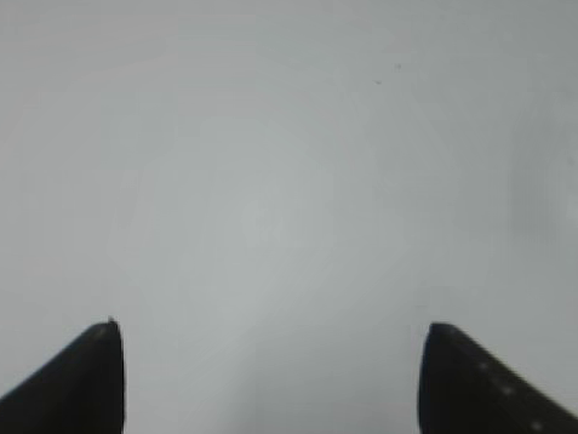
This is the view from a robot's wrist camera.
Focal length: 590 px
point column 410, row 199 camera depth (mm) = 371
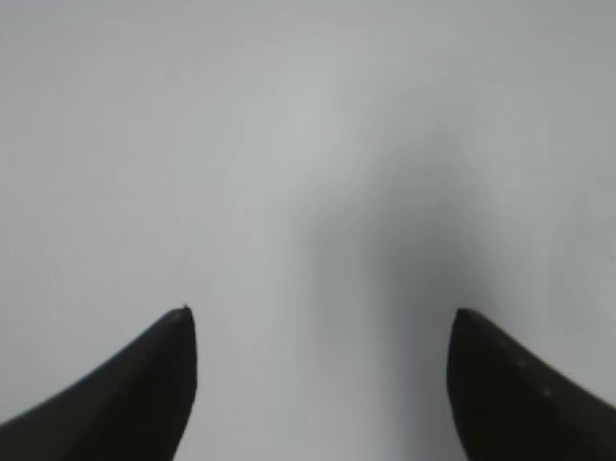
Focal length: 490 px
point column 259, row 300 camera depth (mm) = 338
